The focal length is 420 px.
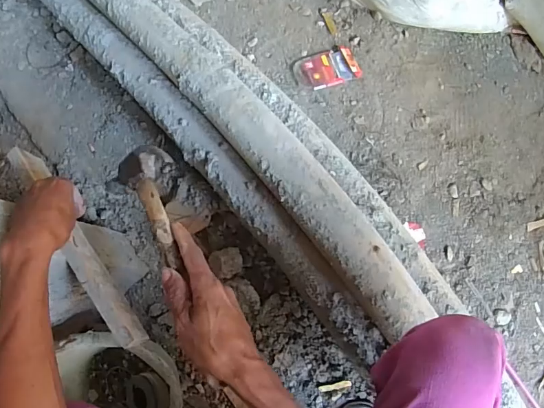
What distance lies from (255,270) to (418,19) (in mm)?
595

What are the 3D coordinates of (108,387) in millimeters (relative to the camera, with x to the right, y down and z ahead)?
(-291, 338, 682)

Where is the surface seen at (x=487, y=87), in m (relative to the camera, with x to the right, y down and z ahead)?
(0.464, -0.247, 0.785)

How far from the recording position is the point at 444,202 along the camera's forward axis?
0.760 metres

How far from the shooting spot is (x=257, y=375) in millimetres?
341

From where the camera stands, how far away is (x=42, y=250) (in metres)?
0.346

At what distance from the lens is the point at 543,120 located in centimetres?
75.0

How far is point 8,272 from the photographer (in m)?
0.325

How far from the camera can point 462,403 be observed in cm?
30.8

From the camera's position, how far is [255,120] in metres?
0.606

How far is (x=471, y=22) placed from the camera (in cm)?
74.8

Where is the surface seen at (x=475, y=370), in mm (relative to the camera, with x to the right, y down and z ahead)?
(181, 131, 310)

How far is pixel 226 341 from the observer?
35.3cm
